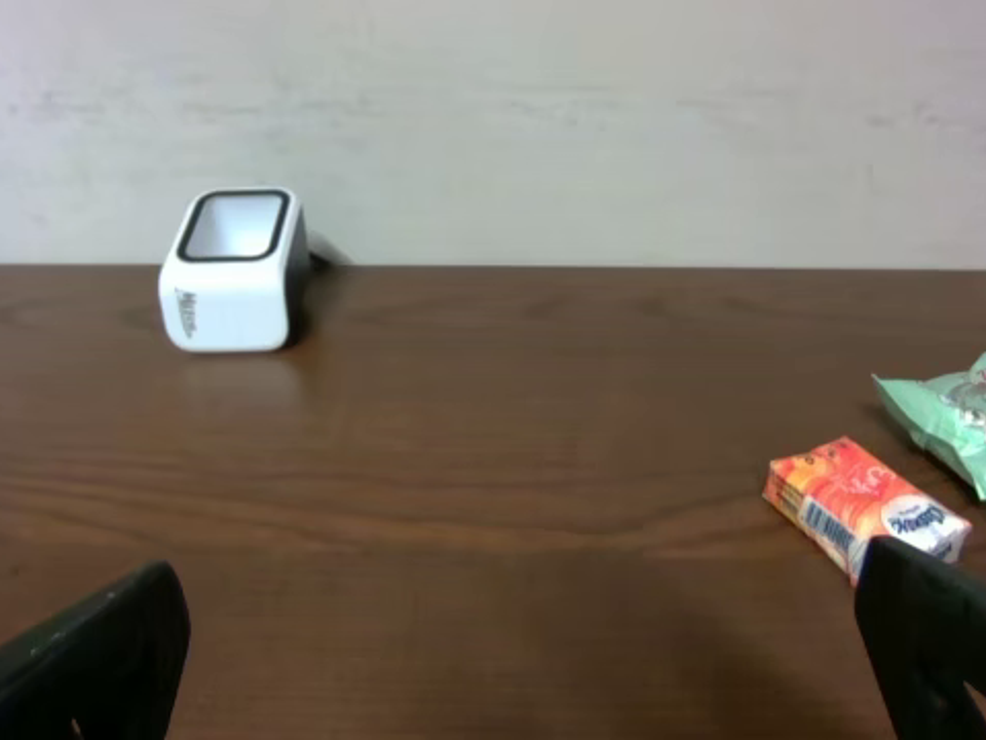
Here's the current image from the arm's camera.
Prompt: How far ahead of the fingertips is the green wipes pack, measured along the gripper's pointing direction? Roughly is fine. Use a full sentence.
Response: In the pointing direction, the distance still to close between the jaws and the green wipes pack is 243 millimetres.

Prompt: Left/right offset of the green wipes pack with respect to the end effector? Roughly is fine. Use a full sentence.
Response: I need to move sideways to line up with the green wipes pack, and the move is 256 millimetres to the right.

